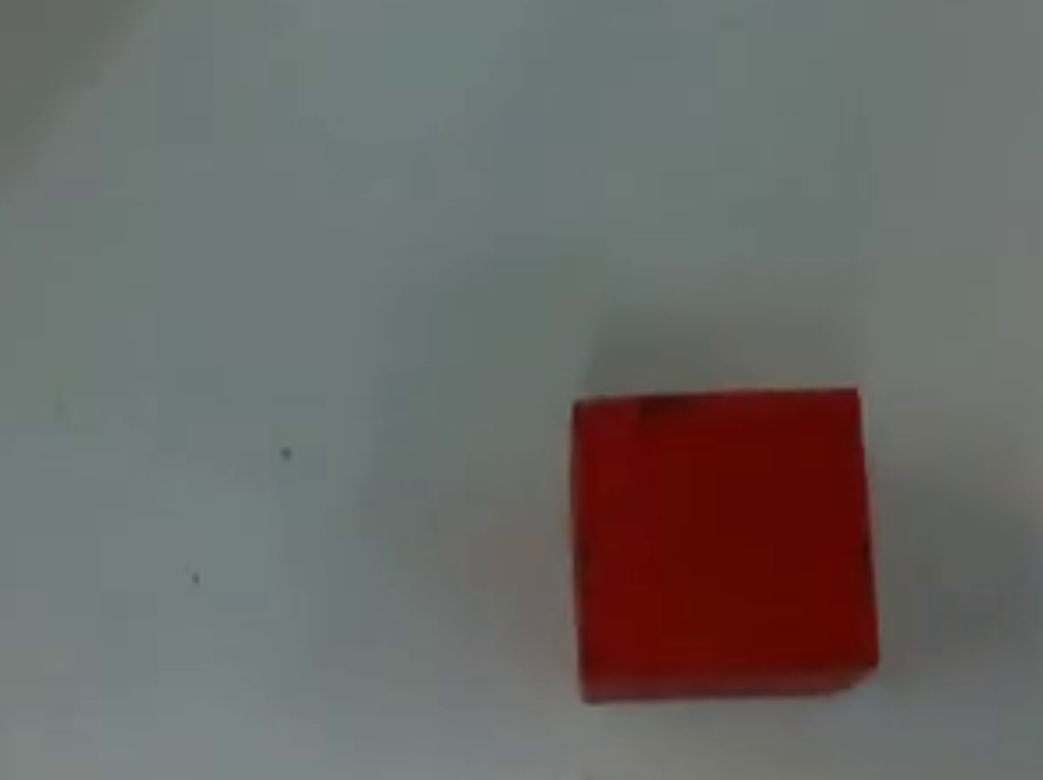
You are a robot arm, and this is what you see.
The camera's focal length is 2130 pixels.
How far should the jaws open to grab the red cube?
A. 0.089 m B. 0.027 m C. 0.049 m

C.

